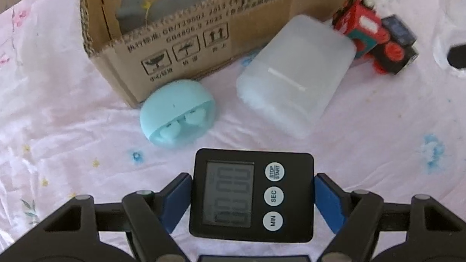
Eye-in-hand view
- Scanned at equal distance, which of the cardboard box at (x=247, y=8) or the frosted container at (x=293, y=78) would fill fewer pixels of a time-of-flight sensor's image?
- The frosted container
- A slot cut to match the width of the frosted container at (x=293, y=78) is used for the cardboard box at (x=247, y=8). Is the slot too narrow or too wide for it?
- Too narrow
